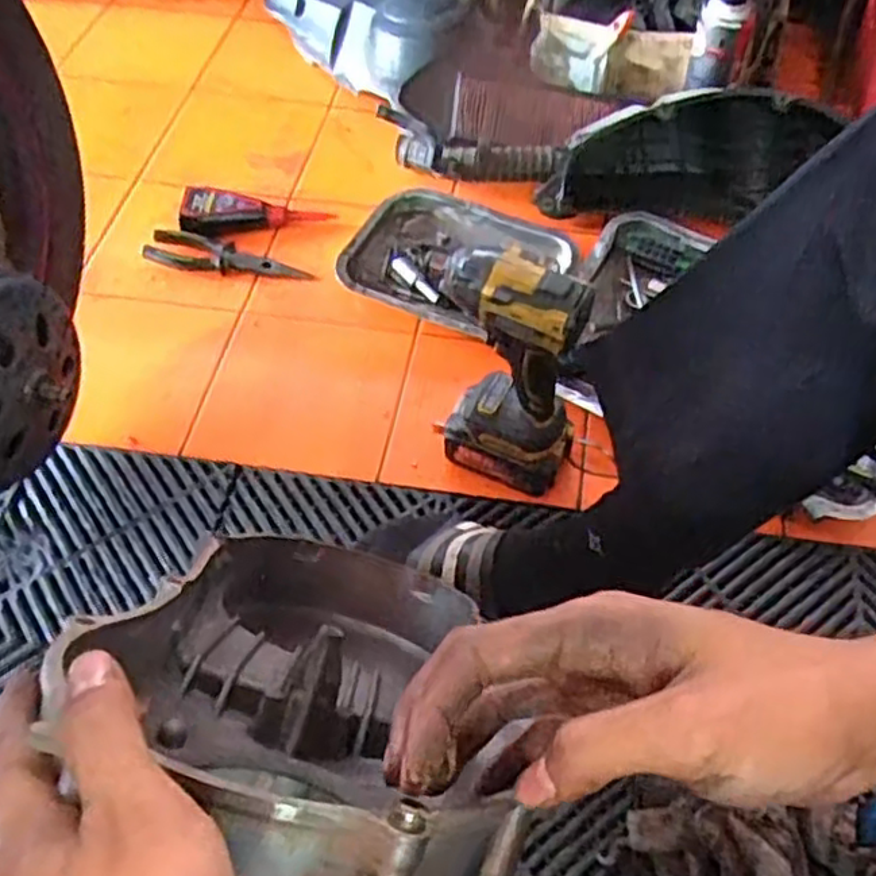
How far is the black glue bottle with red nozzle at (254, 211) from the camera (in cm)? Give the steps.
Edges: (185, 190), (332, 219)
Actual size parallel to the image plane: about 18.2 cm
Size in the image = sqrt((332 - 185)^2 + (219 - 190)^2) = 150 px
Focal length: about 820 px
Depth = focal length * actual size / size in the image = 820 * 18.2 / 150 = 99.5 cm
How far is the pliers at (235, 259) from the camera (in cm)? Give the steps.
Edges: (148, 242), (310, 280)
Actual size parallel to the image plane: about 19.6 cm
Size in the image = sqrt((310 - 148)^2 + (280 - 242)^2) = 166 px
Depth = focal length * actual size / size in the image = 820 * 19.6 / 166 = 96.8 cm
